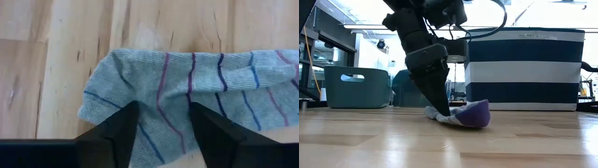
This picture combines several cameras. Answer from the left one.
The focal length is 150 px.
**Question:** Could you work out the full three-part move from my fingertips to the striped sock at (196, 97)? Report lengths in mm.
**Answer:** Right: 22 millimetres, up: 11 millimetres and forward: 1 millimetre.

